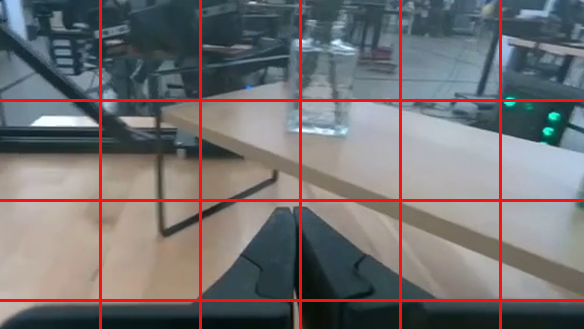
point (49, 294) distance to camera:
0.310 metres.
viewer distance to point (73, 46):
1.716 metres.
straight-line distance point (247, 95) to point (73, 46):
1.709 metres.
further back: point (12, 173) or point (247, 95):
Point (12, 173).
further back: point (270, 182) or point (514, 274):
Point (270, 182).
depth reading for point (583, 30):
3.080 metres.
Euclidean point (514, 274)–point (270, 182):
0.305 metres.
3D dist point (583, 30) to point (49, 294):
3.866 metres.
